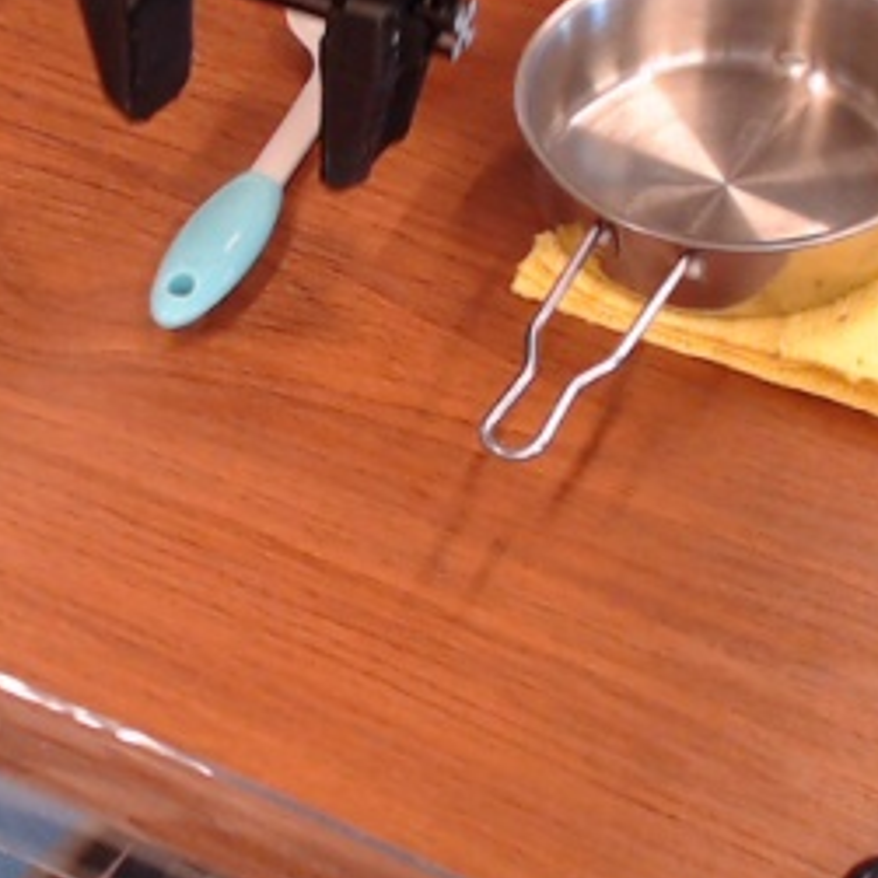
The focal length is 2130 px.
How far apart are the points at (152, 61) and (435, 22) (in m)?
0.079
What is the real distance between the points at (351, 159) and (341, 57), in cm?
2.6
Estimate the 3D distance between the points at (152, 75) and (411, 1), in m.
0.077
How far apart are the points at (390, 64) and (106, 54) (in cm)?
7.3
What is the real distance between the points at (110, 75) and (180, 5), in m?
0.024
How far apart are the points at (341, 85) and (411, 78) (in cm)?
2.6
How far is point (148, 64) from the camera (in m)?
0.488
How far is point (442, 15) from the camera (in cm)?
44.0
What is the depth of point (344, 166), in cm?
46.5
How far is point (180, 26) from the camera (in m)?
0.496
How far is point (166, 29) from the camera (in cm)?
49.0
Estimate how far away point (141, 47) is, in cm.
48.2
